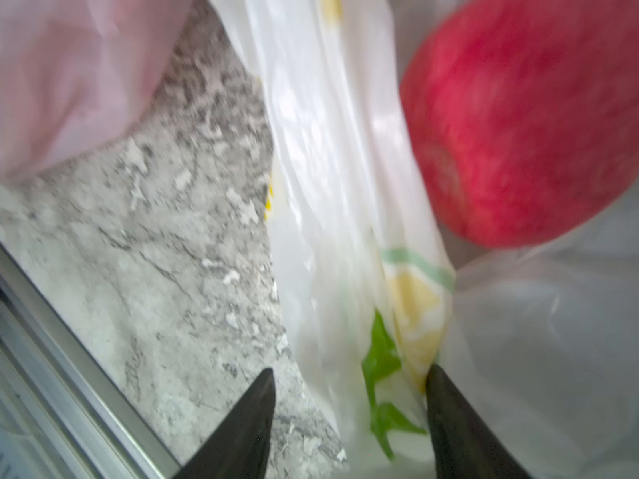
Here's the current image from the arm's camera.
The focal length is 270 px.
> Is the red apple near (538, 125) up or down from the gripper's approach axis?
up
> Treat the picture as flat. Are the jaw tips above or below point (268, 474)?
above
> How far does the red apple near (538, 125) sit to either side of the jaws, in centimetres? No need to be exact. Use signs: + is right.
5
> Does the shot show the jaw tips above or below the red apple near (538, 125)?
below
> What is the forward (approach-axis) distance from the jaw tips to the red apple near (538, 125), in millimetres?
8
